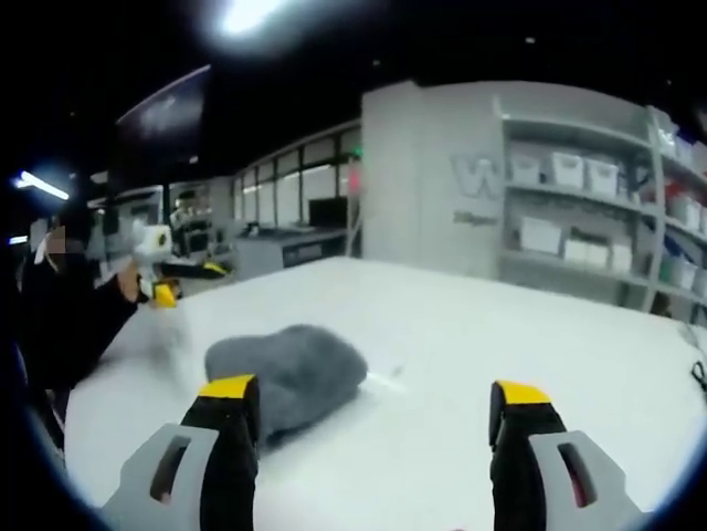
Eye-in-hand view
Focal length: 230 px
Prompt: Pixel x=172, y=311 vs pixel x=418, y=173, which is nearer the lens? Reply in plain English.
Response: Pixel x=172, y=311 is closer to the camera.

Prompt: pixel x=341, y=263 further from lens than pixel x=424, y=274
Response: yes

Prompt: Which would the camera see as farther away: pixel x=388, y=269 or pixel x=336, y=217? Reply in plain English.
Response: My answer is pixel x=336, y=217.

Prompt: Depth reading at pixel x=434, y=122? [inches] Reply in plain English.
Response: That's 84 inches.

Prompt: Calculate the distance from pixel x=434, y=122 to pixel x=424, y=274. [inches] Reply in plain English.
Response: Best guess: 87 inches.

Prompt: Compute the norm of the vector from pixel x=388, y=269 to pixel x=172, y=311. [inches] Reply in plain English.
Response: 31 inches or so.

